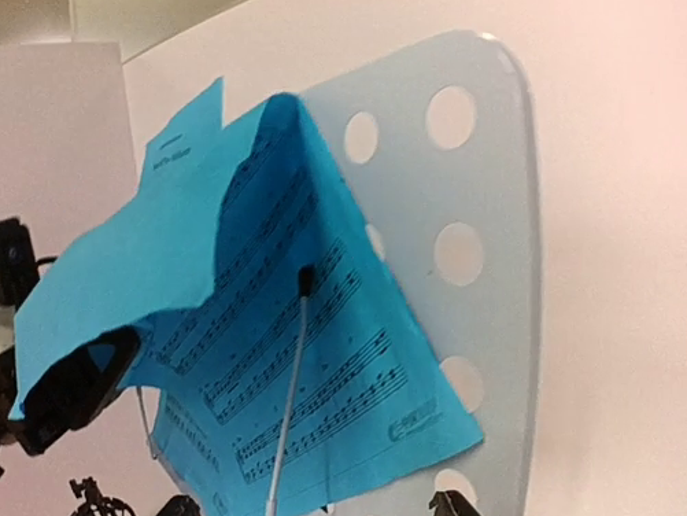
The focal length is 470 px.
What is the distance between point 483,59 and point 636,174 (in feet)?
1.200

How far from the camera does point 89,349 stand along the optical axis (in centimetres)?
25.2

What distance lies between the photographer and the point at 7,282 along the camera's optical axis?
0.810ft

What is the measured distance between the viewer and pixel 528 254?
125mm

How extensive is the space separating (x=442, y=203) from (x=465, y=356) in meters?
0.049

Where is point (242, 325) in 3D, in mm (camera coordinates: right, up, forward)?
(-54, -36, 246)

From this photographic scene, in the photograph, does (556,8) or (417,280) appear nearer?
(417,280)

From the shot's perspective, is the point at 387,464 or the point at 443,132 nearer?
the point at 443,132

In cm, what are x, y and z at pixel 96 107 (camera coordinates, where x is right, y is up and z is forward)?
(-44.6, 27.9, 75.0)

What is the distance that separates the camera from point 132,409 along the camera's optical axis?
2.709 ft

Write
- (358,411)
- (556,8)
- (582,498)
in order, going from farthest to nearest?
(582,498)
(556,8)
(358,411)

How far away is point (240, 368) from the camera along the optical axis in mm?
254

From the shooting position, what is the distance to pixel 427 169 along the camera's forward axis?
0.503 feet

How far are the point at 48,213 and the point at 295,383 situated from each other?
2.218ft

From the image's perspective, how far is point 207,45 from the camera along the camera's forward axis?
65.7 centimetres

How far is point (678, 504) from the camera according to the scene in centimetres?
41.7

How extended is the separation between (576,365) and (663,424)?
129 millimetres

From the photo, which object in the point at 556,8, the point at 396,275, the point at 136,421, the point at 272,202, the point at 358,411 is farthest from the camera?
the point at 136,421

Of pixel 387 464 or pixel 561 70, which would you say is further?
pixel 561 70

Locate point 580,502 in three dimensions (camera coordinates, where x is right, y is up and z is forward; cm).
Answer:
(30.7, -30.6, 49.3)

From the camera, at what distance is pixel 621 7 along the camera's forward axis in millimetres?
355

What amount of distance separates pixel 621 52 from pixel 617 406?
0.373m

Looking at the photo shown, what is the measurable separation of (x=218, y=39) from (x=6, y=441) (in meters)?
0.598
